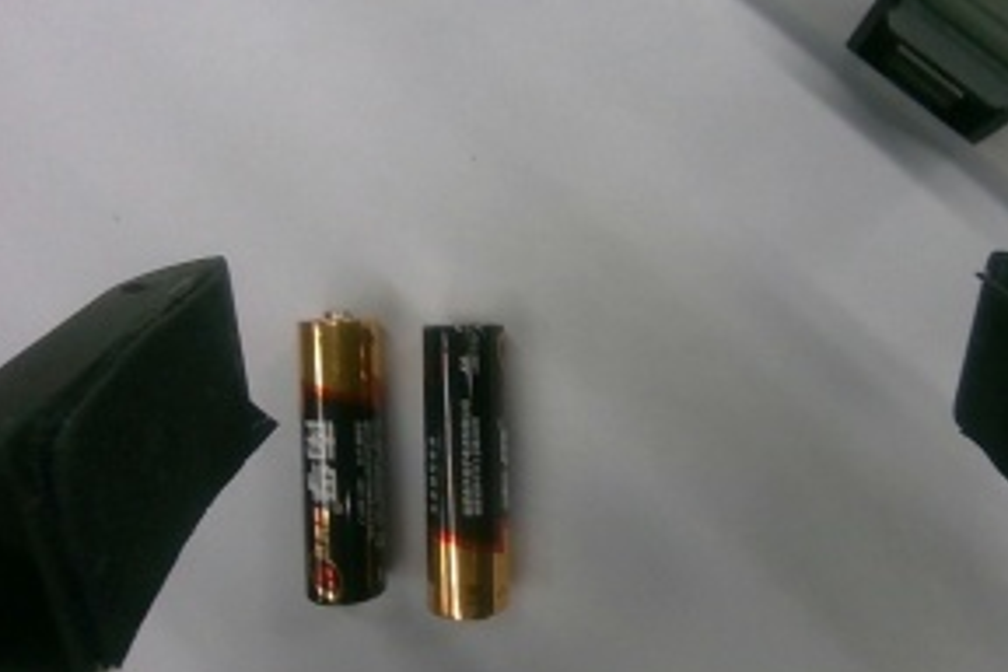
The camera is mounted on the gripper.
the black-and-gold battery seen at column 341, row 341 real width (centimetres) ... 1.4
